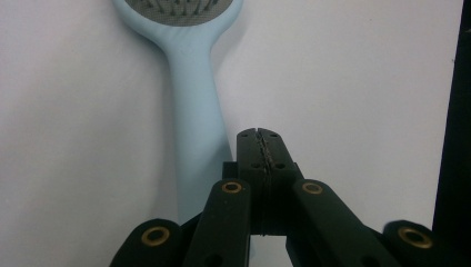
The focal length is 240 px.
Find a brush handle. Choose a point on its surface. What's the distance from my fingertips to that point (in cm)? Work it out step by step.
Where the fingertips would meet: at (257, 147), depth ≈ 11.2 cm
Brush handle: at (201, 142), depth ≈ 9.1 cm
Forward = object depth - fingertip depth = 9.1 - 11.2 = -2.1 cm
Right of the fingertips ≈ -2.3 cm
Down from the fingertips ≈ -0.3 cm
Straight-line distance = sqrt(forward^2 + right^2 + down^2) = sqrt((-2.1)^2 + (-2.3)^2 + (-0.3)^2) = 3.1 cm
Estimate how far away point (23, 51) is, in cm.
12.0
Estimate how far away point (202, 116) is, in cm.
9.5
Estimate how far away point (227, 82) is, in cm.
13.6
